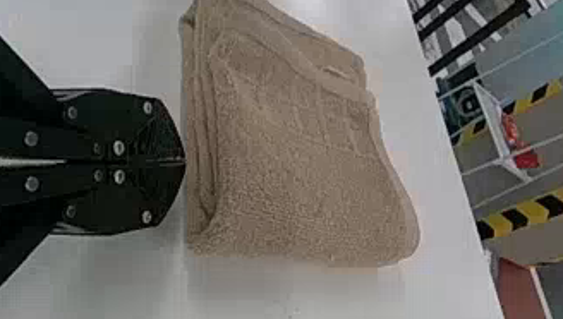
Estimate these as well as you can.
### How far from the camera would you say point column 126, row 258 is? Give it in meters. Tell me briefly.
I'd estimate 0.197 m.

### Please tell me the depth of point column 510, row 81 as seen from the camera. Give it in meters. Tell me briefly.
Point column 510, row 81 sits about 2.186 m away.

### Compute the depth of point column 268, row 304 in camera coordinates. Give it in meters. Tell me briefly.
Close to 0.231 m.

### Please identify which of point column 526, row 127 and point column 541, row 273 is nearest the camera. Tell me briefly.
That would be point column 526, row 127.

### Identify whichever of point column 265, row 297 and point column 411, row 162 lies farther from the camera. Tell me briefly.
Point column 411, row 162 sits farther back.

